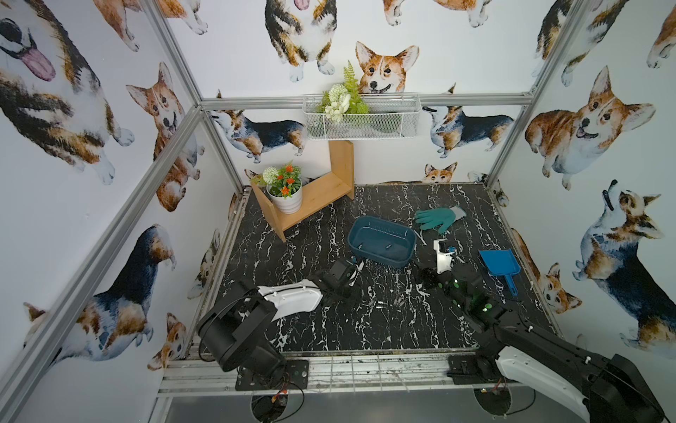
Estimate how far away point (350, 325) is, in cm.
84.3
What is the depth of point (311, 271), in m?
0.967
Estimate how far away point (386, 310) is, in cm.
87.2
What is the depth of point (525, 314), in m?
0.861
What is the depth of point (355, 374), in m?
0.767
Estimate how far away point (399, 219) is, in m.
1.119
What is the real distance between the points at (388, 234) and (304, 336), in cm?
48.1
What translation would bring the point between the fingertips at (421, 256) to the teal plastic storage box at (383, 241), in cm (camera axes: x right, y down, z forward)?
-9.6, -1.8, 21.9
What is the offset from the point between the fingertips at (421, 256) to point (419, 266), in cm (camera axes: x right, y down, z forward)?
-2.8, 1.2, -9.4
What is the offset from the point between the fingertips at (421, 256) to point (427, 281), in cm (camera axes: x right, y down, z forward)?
-0.7, 5.3, -9.4
